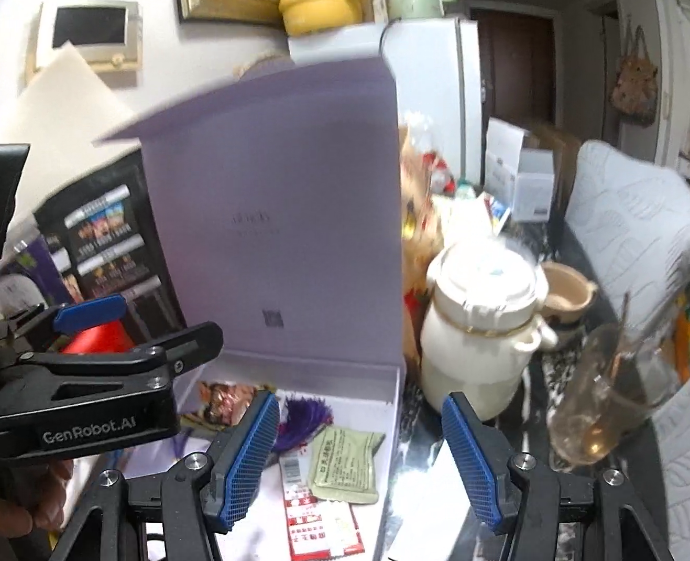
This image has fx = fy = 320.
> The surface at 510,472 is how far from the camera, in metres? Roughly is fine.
I'd say 0.07 metres.
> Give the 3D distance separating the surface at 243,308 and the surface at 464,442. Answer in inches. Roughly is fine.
That's roughly 9 inches.
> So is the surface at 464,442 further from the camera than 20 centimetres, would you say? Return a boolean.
False
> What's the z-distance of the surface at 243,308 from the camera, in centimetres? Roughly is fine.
28 centimetres or so.
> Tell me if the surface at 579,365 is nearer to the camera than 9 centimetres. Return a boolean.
False
